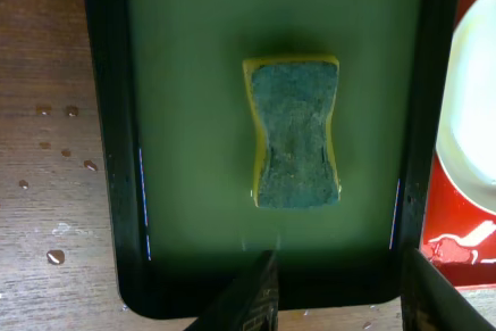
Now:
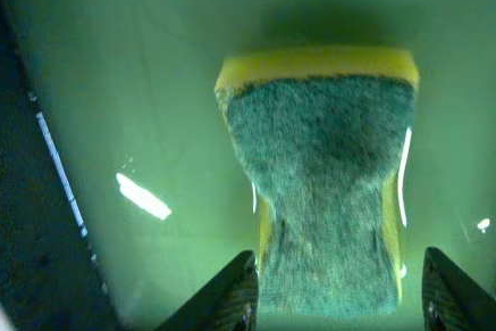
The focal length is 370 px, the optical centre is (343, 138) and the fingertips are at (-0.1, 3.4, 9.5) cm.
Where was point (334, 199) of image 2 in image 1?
[303, 124]
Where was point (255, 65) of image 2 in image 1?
[262, 59]
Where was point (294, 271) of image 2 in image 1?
[279, 176]
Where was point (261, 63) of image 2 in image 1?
[265, 59]
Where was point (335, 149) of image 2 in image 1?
[302, 96]
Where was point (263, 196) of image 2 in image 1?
[264, 129]
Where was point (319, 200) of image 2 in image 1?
[295, 124]
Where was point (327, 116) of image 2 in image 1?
[299, 79]
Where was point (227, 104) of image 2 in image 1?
[251, 74]
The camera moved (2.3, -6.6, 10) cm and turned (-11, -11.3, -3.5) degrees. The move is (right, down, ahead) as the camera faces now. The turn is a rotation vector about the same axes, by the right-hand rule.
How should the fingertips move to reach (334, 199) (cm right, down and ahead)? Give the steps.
Same point in image 1: (303, 124)
Lens distortion: small
Without the rotation = (303, 124) rotated by (11, 11.3, 3.5) degrees = (379, 51)
Disparity in y = 51 - 199 = -148 px
Pixels from centre = 51 - 138 = -87 px
Depth = (focal length * move down - pixels from centre * move ahead) / disparity = (370 * (-6.6) - (-87) * 10) / (-148) = (-2442 - (-870)) / (-148) = -1572 / (-148) = 10.6 cm
Right of the camera = (x - centre x) * depth / focal length = (334 - 343) * 10.6 / 370 = -0.3 cm
Down from the camera = (y - centre y) * depth / focal length = (199 - 138) * 10.6 / 370 = 1.7 cm
Offset = (right, down, depth) - fingertips = (-0.3, 1.7, 10.6) - (-0.1, 3.4, 9.5) = (-0.2, -1.7, 1.1) cm
Would the fingertips close on that exact spot? no
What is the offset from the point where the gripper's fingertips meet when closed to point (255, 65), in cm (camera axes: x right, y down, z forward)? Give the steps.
Same point in image 1: (262, 59)
Lens distortion: small
Without the rotation = (262, 59) rotated by (11, 11.3, 3.5) degrees = (341, -20)
Disparity in x = 341 - 255 = 86 px
Pixels from centre = 341 - 343 = -2 px
Depth = (focal length * move right - pixels from centre * move ahead) / disparity = (370 * 2.3 - (-2) * 10) / 86 = (851 - (-20)) / 86 = 871 / 86 = 10.1 cm
Right of the camera = (x - centre x) * depth / focal length = (255 - 343) * 10.1 / 370 = -2.4 cm
Down from the camera = (y - centre y) * depth / focal length = (65 - 138) * 10.1 / 370 = -2.0 cm
Offset = (right, down, depth) - fingertips = (-2.4, -2.0, 10.1) - (-0.1, 3.4, 9.5) = (-2.3, -5.4, 0.6) cm
Would the fingertips close on that exact spot? no
